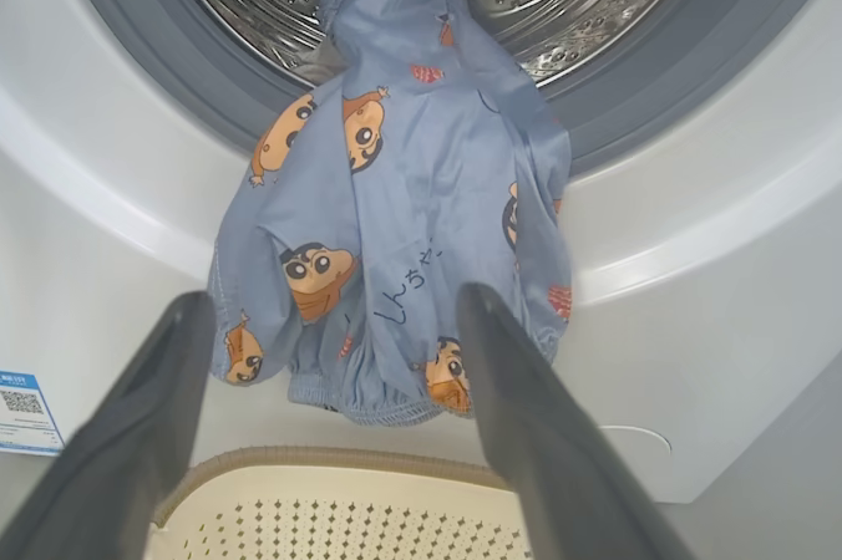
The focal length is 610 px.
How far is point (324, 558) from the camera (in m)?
0.410
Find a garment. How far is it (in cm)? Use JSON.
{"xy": [395, 203], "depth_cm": 26.9}
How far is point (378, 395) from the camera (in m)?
0.292
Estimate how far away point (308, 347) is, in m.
0.300
